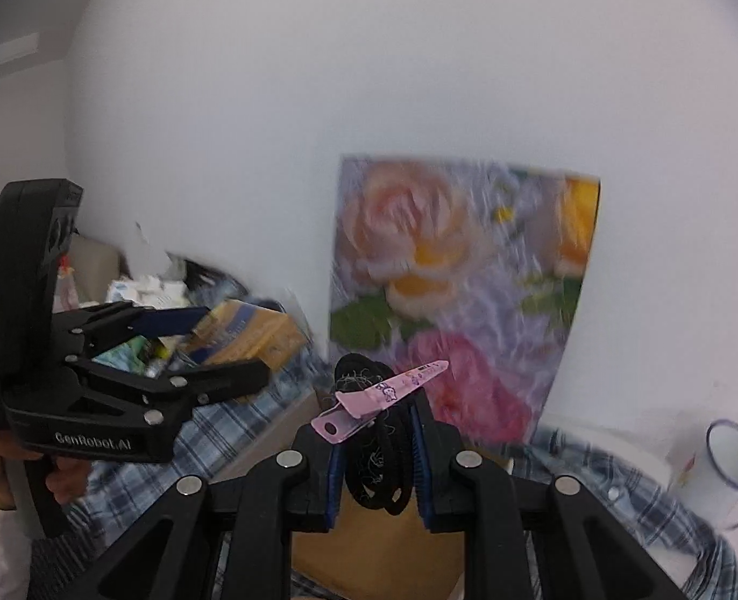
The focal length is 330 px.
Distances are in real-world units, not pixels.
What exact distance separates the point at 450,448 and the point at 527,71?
1.118 feet

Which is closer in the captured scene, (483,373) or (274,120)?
(483,373)

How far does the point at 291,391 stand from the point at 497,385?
0.821ft

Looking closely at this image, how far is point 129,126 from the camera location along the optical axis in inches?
28.32

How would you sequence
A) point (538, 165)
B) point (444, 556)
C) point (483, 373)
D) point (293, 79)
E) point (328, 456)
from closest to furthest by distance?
1. point (328, 456)
2. point (444, 556)
3. point (538, 165)
4. point (483, 373)
5. point (293, 79)

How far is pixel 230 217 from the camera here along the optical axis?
1.861 ft

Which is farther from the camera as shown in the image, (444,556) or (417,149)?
(417,149)

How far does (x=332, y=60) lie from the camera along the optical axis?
0.348 meters

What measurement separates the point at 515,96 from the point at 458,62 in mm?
71

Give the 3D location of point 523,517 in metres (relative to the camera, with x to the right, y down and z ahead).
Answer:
(0.037, 0.052, 0.061)

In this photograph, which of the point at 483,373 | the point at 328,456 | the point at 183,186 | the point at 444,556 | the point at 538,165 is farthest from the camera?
the point at 183,186

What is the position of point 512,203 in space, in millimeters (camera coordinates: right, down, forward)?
(133, -91, 277)

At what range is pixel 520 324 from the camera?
29.4 cm

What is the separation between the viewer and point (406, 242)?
0.355m

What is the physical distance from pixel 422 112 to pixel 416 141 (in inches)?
1.41

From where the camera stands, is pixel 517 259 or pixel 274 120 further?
pixel 274 120

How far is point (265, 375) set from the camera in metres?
0.156

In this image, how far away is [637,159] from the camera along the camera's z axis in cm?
21.6

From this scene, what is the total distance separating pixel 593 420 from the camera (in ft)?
1.097

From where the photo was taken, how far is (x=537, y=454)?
289 mm

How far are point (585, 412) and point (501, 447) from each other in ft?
0.446

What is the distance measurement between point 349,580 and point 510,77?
0.491 meters

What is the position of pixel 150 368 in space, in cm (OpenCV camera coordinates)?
(-34.7, 10.6, 43.3)
